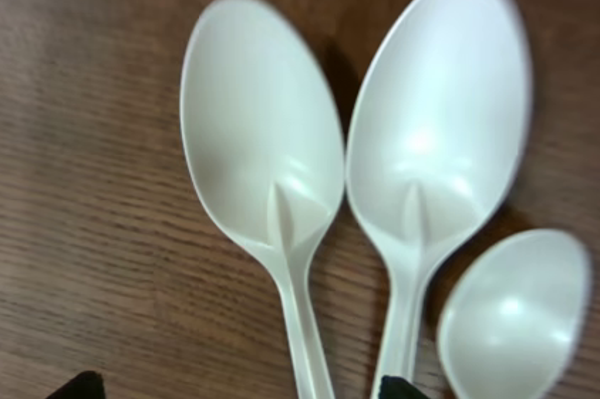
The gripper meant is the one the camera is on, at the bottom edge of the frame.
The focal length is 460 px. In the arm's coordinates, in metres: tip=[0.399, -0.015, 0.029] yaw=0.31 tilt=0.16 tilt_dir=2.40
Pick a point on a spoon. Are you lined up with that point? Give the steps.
Spoon: at (262, 131)
Going straight down, the gripper lands at: (251, 307)
Error right in the image: about 0.003 m
Error up in the image: about 0.051 m
Image right, in the arm's axes = (cos(yaw), sin(yaw)) = (cos(0.31), sin(0.31)) = (0.952, 0.305)
Image up, in the arm's axes = (-sin(yaw), cos(yaw)) = (-0.305, 0.952)
Move = error right * image right + error up * image up = 0.003 * (0.952, 0.305) + 0.051 * (-0.305, 0.952) = (-0.013, 0.049) m
New position = tip + move = (0.399, -0.015) + (-0.013, 0.049) = (0.386, 0.034) m
Length of the move = sqrt((-0.013)^2 + 0.049^2) = 0.051 m
Lined up (within 0.02 m)? 0.051 >= 0.02, so no
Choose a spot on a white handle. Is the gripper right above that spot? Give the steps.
White handle: at (407, 297)
Going straight down, the gripper lands at: (251, 307)
Error right in the image: about 0.043 m
Error up in the image: about 0.006 m
Image right, in the arm's axes = (cos(yaw), sin(yaw)) = (cos(0.31), sin(0.31)) = (0.952, 0.305)
Image up, in the arm's axes = (-sin(yaw), cos(yaw)) = (-0.305, 0.952)
Move = error right * image right + error up * image up = 0.043 * (0.952, 0.305) + 0.006 * (-0.305, 0.952) = (0.039, 0.019) m
New position = tip + move = (0.399, -0.015) + (0.039, 0.019) = (0.438, 0.004) m
Length of the move = sqrt(0.039^2 + 0.019^2) = 0.043 m
Lined up (within 0.02 m)? 0.043 >= 0.02, so no
